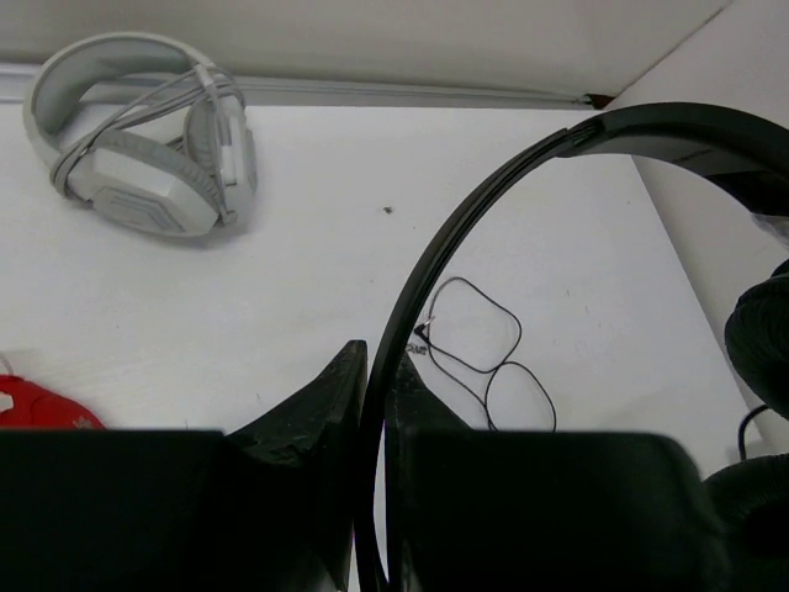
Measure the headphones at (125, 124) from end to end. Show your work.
True size ≈ 19.1 cm
Edges: (28, 92), (255, 168)
Apparent size = √((255 - 28)² + (168 - 92)²) = 239 px
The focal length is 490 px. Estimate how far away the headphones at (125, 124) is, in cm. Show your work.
Distance from the camera = focal length · true size / apparent size = 490 · 19.1 / 239 = 39.2 cm
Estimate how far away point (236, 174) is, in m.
0.411
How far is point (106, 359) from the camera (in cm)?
39.7
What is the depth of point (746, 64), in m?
0.699
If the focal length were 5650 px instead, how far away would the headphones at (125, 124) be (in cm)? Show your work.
Distance from the camera = focal length · true size / apparent size = 5650 · 19.1 / 239 = 451.5 cm
